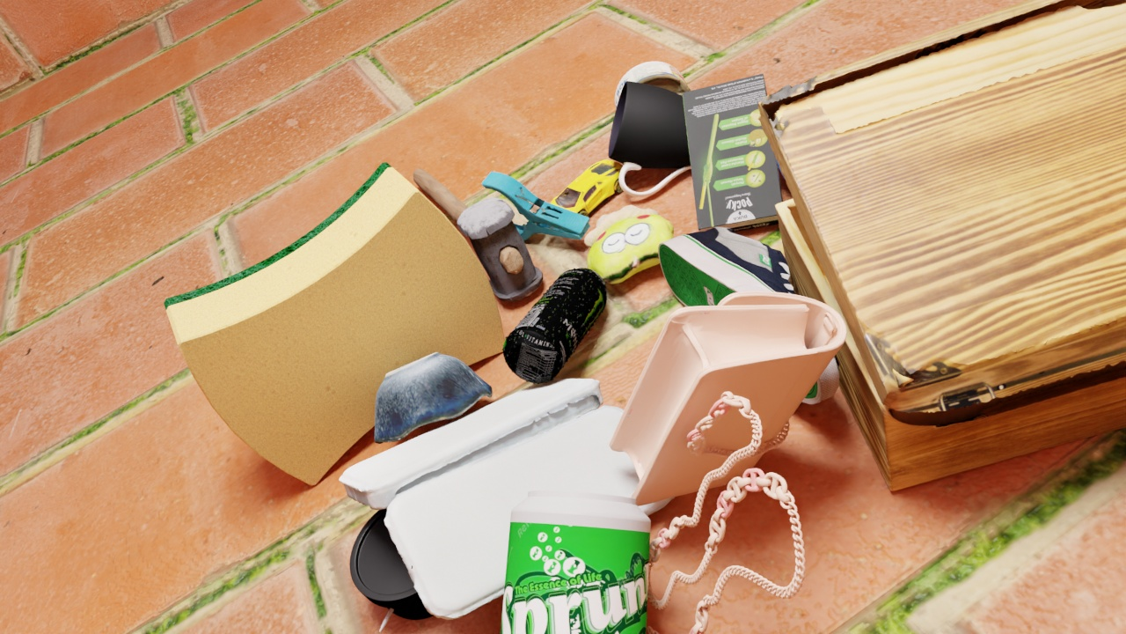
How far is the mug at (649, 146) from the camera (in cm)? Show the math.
Edge pixels: (647, 84), (647, 196)
Physical size ~ 12.0 cm
Apparent size = 196 - 84 = 112 px
Focal length ~ 810 px
Depth = focal length * physical size / apparent size = 810 * 12.0 / 112 = 86.8 cm
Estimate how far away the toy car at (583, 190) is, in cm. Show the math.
Edge pixels: (564, 208), (621, 163)
Physical size ~ 8.0 cm
Apparent size = sqrt((621 - 564)**2 + (208 - 163)**2) = 73 px
Depth = focal length * physical size / apparent size = 810 * 8.0 / 73 = 88.8 cm
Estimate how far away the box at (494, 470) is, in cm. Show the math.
Edge pixels: (390, 540), (621, 417)
Physical size ~ 19.3 cm
Apparent size = sqrt((621 - 390)**2 + (540 - 417)**2) = 262 px
Depth = focal length * physical size / apparent size = 810 * 19.3 / 262 = 59.7 cm
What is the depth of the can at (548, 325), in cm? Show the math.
Edge pixels: (599, 276), (515, 374)
Physical size ~ 11.5 cm
Apparent size = sqrt((599 - 515)**2 + (374 - 276)**2) = 129 px
Depth = focal length * physical size / apparent size = 810 * 11.5 / 129 = 72.2 cm
